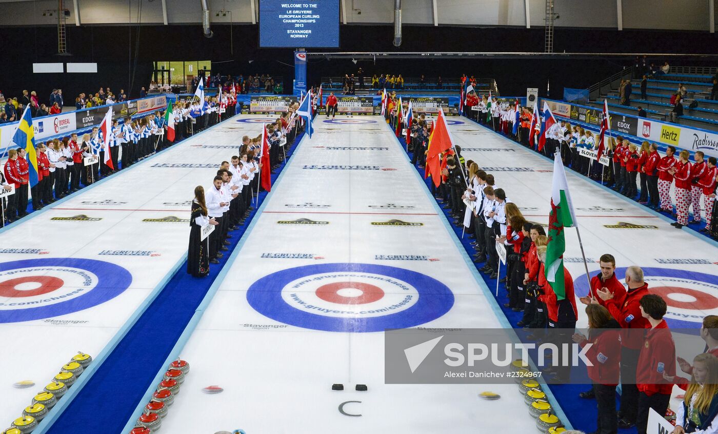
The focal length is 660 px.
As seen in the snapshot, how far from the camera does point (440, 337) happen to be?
912cm

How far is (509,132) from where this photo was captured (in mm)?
33750

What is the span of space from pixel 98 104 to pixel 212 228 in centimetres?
2577

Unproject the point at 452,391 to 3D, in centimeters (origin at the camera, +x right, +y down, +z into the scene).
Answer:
(109, 204, 768)

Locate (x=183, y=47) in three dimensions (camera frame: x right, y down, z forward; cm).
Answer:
(-1276, -1231, 4797)

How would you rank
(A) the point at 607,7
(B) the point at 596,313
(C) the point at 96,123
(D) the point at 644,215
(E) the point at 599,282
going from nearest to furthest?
(B) the point at 596,313
(E) the point at 599,282
(D) the point at 644,215
(C) the point at 96,123
(A) the point at 607,7

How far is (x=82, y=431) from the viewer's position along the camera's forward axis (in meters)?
6.74

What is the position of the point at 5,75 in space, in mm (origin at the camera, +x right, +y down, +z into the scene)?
(-25295, -10122, 47156)

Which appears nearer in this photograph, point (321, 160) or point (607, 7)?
point (321, 160)

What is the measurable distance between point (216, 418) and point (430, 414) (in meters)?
2.29

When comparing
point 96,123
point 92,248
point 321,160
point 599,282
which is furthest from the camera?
point 96,123

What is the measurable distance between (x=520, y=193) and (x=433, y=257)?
285 inches

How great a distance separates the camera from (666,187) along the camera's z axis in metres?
16.9

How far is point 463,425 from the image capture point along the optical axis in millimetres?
6926

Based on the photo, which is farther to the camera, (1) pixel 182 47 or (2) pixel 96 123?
(1) pixel 182 47

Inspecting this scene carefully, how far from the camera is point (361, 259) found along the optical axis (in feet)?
42.1

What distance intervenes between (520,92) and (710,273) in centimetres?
4151

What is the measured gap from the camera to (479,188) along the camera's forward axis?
1275 cm

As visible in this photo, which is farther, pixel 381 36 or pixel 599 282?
pixel 381 36

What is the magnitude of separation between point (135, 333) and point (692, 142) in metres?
17.5

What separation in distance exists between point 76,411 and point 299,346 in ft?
9.41

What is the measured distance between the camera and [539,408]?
6977 mm

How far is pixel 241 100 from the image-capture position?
45906mm
